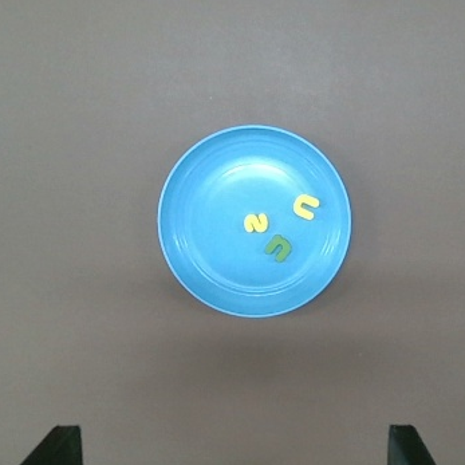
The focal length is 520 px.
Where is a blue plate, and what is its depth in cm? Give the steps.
Location: (245, 170)
Edge pixels: (158, 221), (350, 221)
Size in pixels = 350 − 158 = 192 px
Physical size ≈ 19.6 cm
Depth = focal length × physical size ÷ size in pixels = 520 × 19.6 ÷ 192 = 53.1 cm
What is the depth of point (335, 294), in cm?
56.3
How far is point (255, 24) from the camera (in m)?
0.525
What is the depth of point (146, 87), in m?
0.537
